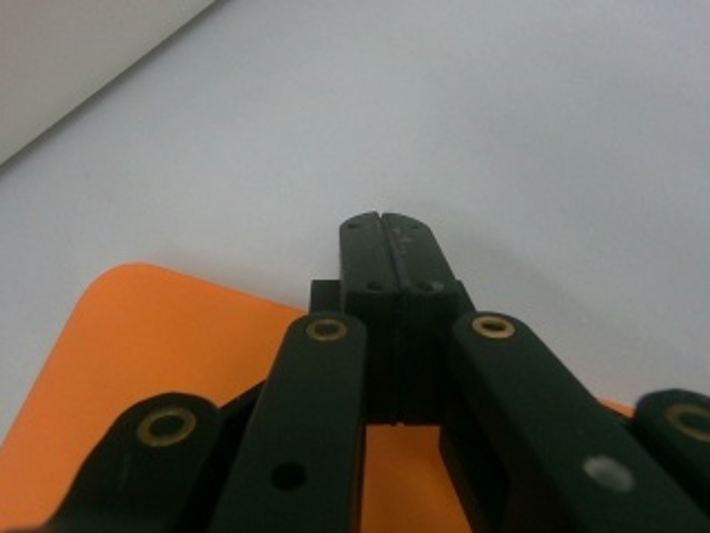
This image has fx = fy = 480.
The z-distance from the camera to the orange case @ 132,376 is 10.4 cm.
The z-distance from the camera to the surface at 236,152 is 14.0 cm.
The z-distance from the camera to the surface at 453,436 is 8.0 cm.
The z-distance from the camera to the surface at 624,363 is 10.2 cm.
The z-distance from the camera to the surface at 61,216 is 14.2 cm.
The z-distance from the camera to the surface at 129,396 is 10.3 cm.
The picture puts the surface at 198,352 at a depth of 10.4 cm.
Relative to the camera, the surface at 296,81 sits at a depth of 14.6 cm.
